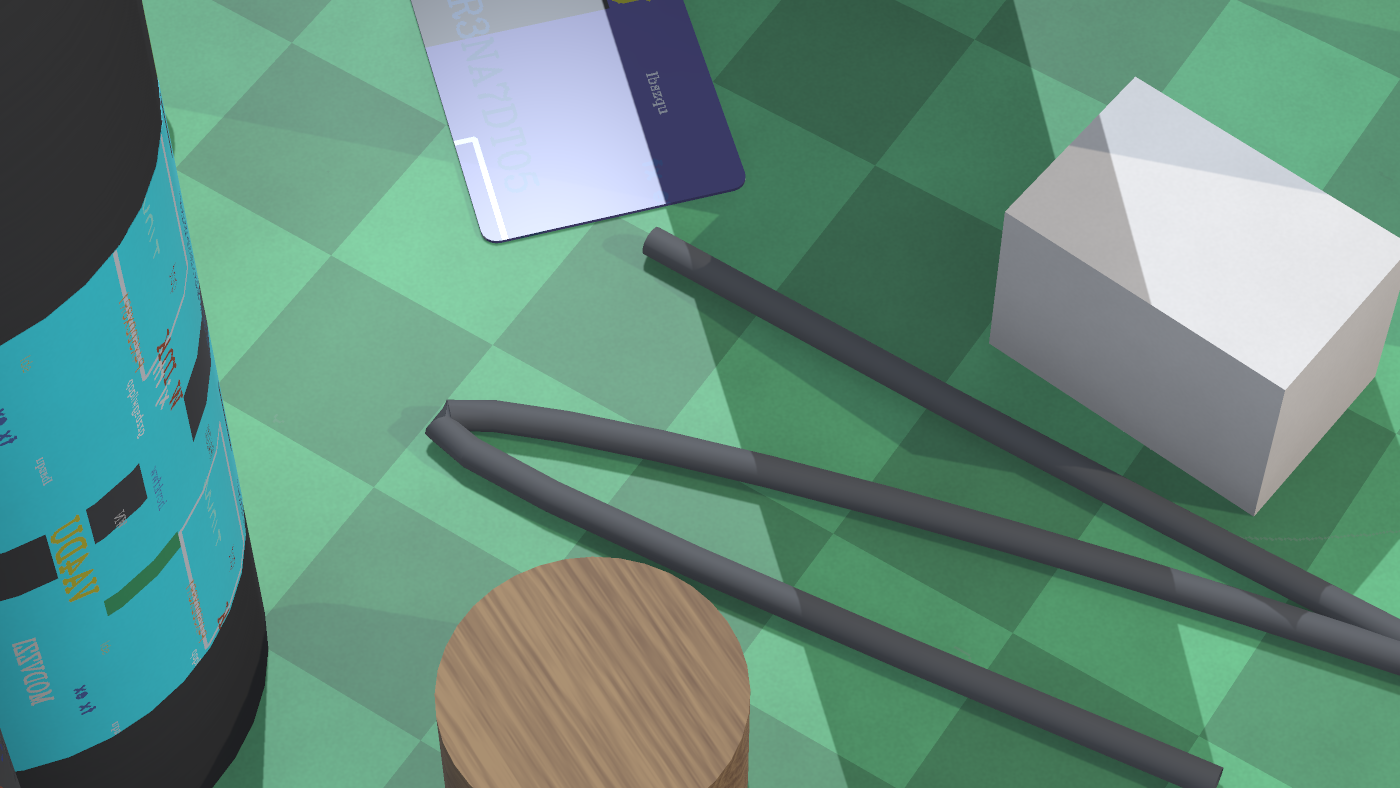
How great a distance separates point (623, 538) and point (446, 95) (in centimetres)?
11.3

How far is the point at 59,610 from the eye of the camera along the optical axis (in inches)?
21.82

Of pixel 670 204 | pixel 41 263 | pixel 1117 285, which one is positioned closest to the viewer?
pixel 41 263

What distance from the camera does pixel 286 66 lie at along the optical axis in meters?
0.722

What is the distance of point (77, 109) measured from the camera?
0.477m

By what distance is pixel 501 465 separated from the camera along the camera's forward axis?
662 mm

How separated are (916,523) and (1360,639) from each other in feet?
0.274

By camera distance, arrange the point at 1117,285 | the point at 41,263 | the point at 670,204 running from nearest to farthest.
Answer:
1. the point at 41,263
2. the point at 1117,285
3. the point at 670,204

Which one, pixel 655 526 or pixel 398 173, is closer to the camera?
pixel 655 526

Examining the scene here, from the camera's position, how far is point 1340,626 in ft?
2.108

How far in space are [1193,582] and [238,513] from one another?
0.175 metres

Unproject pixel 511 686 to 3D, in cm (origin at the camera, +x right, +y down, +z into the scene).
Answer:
(-3.2, 5.0, 60.5)

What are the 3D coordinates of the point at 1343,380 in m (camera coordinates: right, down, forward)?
(0.120, -0.003, 0.660)

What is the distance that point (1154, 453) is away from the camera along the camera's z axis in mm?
670

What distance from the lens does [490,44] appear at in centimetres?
72.4

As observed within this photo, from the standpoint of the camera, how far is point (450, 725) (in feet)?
1.971

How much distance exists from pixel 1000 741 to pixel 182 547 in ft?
0.512

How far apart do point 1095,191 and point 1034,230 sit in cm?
1.5

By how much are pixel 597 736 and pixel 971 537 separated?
0.093m

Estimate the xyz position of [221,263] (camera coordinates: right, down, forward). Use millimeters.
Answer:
(-94, -26, 695)

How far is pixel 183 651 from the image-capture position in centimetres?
59.2
